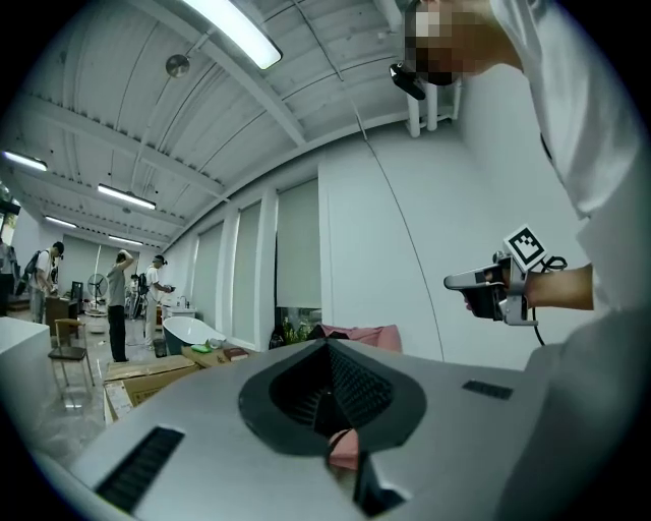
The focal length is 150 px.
Which one is closer up, the surface at 283,323 or the surface at 398,299? the surface at 398,299
I'm trying to figure out if the surface at 238,295 or the surface at 345,209 is closer to the camera. Which? the surface at 345,209
Depth estimate for the surface at 296,264, please. Give it in meters. 1.77 meters
